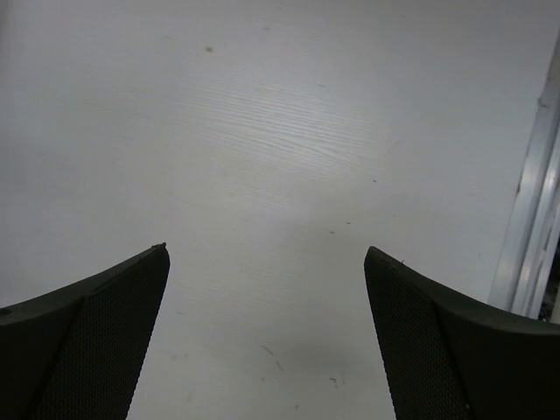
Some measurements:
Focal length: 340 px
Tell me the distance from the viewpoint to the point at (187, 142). 42.0 cm
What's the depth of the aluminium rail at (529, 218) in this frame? 39.4 cm
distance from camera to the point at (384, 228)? 39.8 cm
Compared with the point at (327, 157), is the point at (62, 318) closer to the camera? Yes
